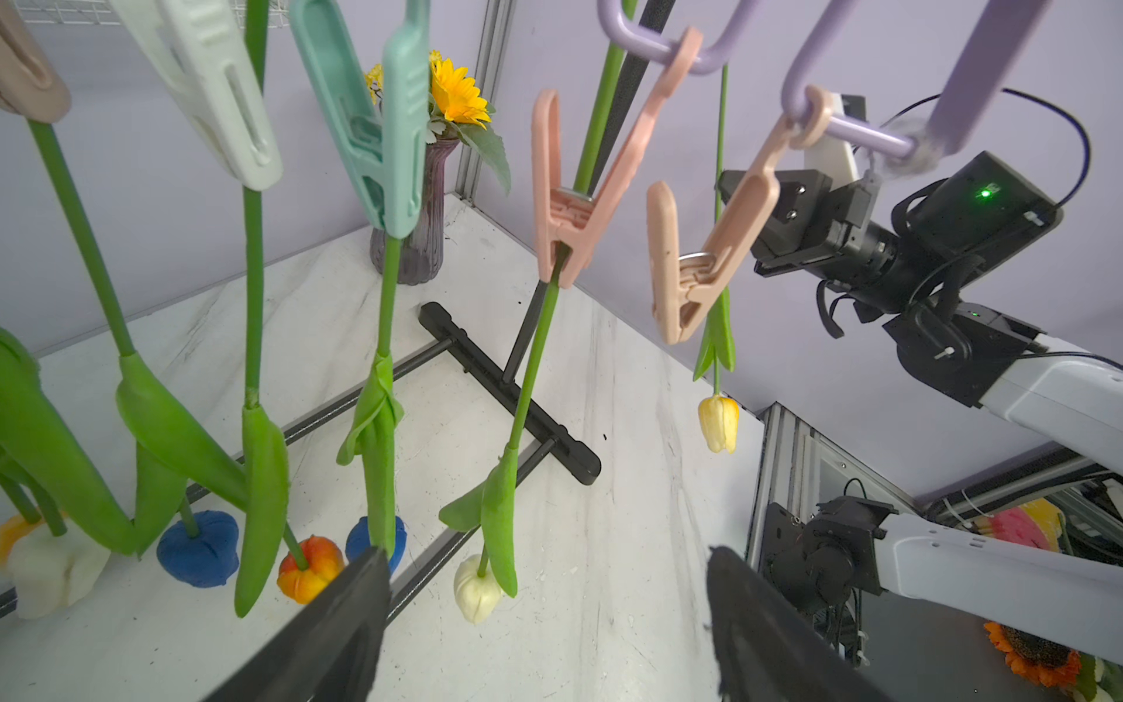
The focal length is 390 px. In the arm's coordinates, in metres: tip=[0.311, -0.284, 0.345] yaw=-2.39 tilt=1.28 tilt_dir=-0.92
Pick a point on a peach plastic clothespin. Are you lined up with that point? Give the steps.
Peach plastic clothespin: pixel (563, 203)
Going straight down, the gripper lands: below the picture
Offset right in the picture ~ -0.012 m
Offset up in the picture ~ 0.080 m
Picture right, in the arm's axes = (cos(yaw), sin(yaw)) = (cos(-2.39), sin(-2.39)) = (-0.731, -0.683)
Picture up, in the arm's axes = (-sin(yaw), cos(yaw)) = (0.683, -0.731)
Move = offset right * picture right + offset up * picture up = -0.012 * (-0.731, -0.683) + 0.080 * (0.683, -0.731) = (0.063, -0.050) m
Goal = tip + move = (0.311, -0.284) + (0.063, -0.050) = (0.374, -0.334) m
Distance to move = sqrt(0.063**2 + (-0.050)**2) = 0.080 m
Lined up (within 0.02 m)? 0.080 >= 0.02, so no
